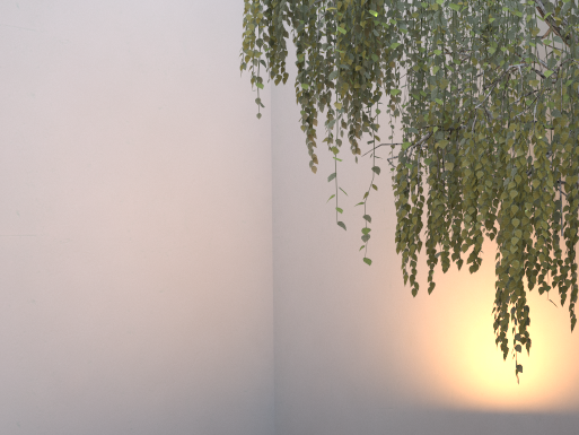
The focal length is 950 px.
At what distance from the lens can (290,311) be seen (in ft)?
17.2

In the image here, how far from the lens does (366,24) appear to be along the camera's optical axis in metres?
2.73

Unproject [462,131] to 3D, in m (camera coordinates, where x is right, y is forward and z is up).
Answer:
(0.50, 2.89, 0.26)

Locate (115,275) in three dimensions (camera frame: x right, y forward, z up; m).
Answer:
(-0.75, 4.77, -0.27)

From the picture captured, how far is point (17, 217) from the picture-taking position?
450 cm

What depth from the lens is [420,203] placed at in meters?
2.83

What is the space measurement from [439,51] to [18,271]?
250 centimetres

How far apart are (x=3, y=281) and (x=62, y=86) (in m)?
0.88

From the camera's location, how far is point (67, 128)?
4665 mm

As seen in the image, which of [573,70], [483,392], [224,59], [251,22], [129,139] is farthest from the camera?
[224,59]

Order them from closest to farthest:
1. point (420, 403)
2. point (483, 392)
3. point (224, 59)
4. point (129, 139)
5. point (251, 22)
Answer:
point (251, 22), point (483, 392), point (420, 403), point (129, 139), point (224, 59)

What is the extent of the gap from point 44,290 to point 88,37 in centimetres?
115

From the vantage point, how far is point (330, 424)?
16.4 ft

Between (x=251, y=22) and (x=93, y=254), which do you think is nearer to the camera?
(x=251, y=22)

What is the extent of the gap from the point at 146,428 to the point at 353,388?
96cm

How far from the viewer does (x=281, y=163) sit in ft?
17.5

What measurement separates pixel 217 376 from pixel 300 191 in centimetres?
102

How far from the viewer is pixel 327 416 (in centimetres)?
500

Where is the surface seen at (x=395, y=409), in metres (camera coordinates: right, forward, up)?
(0.51, 4.66, -0.93)

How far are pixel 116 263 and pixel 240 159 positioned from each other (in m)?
0.87

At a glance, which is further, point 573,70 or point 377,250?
point 377,250

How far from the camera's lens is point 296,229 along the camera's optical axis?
5.23 meters

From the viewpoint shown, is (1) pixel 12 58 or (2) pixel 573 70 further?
(1) pixel 12 58
